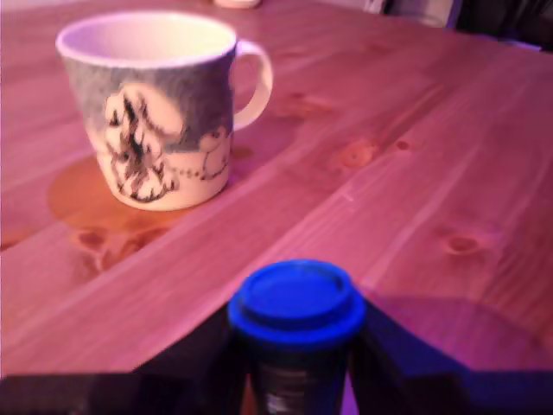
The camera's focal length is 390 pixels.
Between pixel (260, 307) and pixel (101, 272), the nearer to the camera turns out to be pixel (260, 307).
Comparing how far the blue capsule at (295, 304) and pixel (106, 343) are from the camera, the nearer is the blue capsule at (295, 304).
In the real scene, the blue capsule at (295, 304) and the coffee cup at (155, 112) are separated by 12 centimetres, point to point.
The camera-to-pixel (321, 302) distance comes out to 9 centimetres.
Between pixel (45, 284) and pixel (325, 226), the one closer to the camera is pixel (45, 284).
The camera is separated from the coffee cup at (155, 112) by 17 centimetres.
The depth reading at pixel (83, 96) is 17 centimetres.
